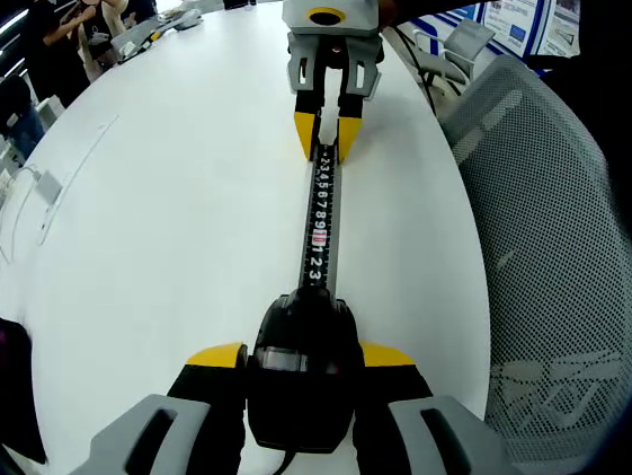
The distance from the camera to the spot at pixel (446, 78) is one hundred ten centimetres.
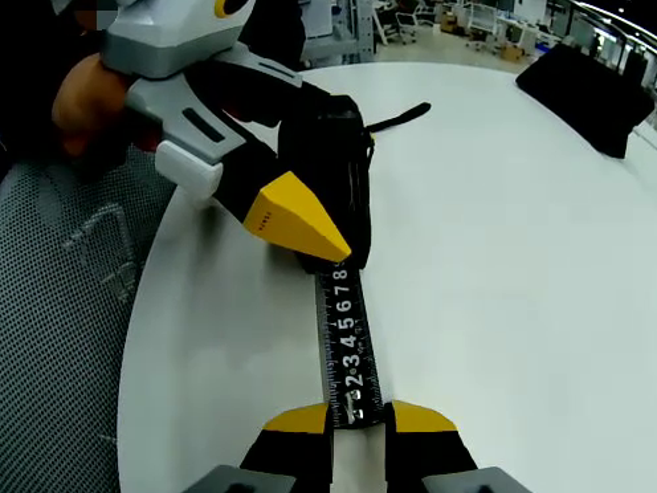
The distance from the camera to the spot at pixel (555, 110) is twenty-eight centimetres.
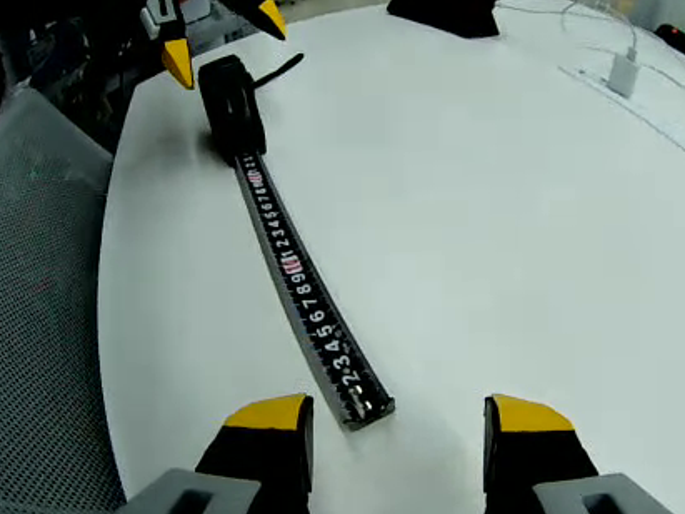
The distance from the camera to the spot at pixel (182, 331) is twenty centimetres.
